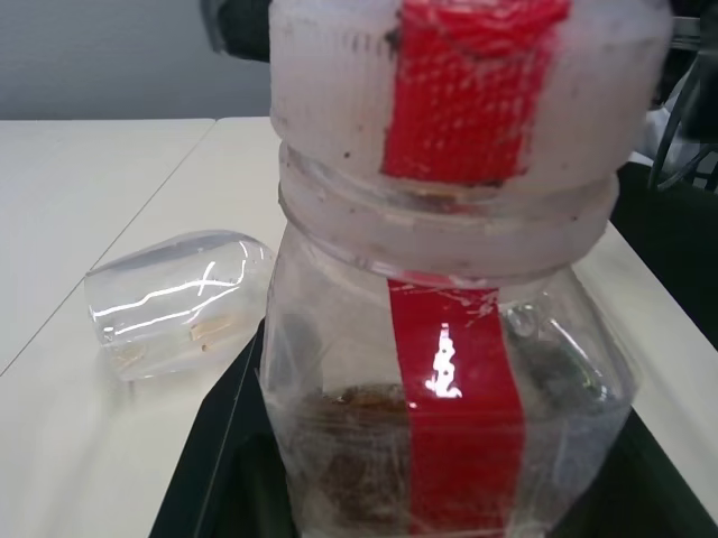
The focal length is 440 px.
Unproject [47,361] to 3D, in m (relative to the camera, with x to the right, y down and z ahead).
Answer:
(-0.173, 0.050, 0.243)

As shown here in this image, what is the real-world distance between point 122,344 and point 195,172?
0.274 meters

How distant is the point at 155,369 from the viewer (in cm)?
22.0

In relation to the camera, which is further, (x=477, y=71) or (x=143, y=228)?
(x=143, y=228)

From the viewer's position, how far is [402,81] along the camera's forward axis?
0.079 meters

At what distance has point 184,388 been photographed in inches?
8.80

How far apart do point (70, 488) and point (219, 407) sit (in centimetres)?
17.5

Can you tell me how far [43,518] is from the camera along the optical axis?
7.00 inches

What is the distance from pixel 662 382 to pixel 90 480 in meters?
0.283

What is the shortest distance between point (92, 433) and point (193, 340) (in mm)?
62

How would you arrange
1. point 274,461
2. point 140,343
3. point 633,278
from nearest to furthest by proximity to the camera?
1. point 274,461
2. point 140,343
3. point 633,278

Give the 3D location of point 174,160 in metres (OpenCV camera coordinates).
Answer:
(-0.194, -0.117, 0.463)

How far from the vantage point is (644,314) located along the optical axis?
0.272 m

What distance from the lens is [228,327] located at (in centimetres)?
22.2

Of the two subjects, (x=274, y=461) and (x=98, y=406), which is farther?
(x=98, y=406)

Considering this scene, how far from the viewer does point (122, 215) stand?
1.233 ft

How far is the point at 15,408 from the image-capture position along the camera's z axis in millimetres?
219

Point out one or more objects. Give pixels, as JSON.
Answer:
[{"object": "vertical red label strip", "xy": [454, 416]}]
